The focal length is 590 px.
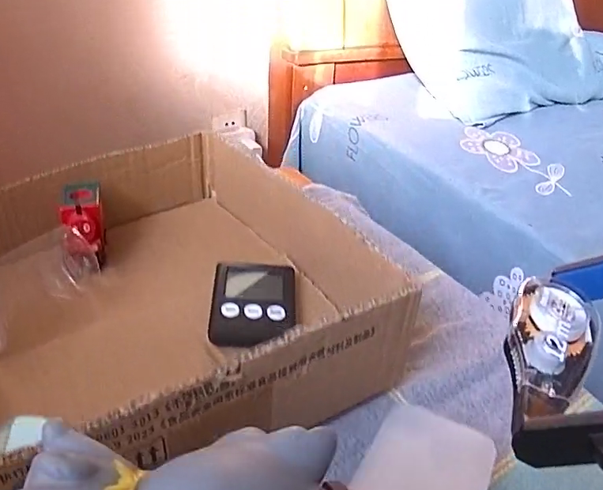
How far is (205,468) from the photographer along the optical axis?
4.38 inches

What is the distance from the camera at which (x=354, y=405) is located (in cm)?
33.0

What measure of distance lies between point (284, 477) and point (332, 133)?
3.245 feet

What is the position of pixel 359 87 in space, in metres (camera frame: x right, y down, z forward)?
(0.123, -0.318, 1.158)

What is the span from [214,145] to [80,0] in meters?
0.718

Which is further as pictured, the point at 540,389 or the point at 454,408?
the point at 454,408

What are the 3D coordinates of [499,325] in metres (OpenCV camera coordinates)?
(0.143, 0.052, 0.405)

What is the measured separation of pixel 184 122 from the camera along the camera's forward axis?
123.7 centimetres

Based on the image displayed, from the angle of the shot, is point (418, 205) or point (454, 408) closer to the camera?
point (454, 408)

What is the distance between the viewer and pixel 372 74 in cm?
119.7

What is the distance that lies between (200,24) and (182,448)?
3.505ft

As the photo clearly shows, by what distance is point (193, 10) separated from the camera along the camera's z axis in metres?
1.126

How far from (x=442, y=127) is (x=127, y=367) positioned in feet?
2.753

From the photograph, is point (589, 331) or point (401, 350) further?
point (401, 350)

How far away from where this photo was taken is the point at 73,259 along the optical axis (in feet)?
1.183

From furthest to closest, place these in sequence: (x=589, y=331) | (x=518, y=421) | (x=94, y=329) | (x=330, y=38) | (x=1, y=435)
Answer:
1. (x=330, y=38)
2. (x=94, y=329)
3. (x=1, y=435)
4. (x=589, y=331)
5. (x=518, y=421)

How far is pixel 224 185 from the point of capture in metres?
0.470

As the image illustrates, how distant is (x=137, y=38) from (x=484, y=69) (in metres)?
0.684

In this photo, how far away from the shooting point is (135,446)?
22.8 cm

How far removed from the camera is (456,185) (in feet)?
2.796

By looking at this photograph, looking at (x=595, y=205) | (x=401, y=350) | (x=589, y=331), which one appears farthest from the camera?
(x=595, y=205)

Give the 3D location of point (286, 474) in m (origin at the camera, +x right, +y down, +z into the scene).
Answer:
(-0.002, 0.046, 0.113)

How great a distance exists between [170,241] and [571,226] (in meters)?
0.596
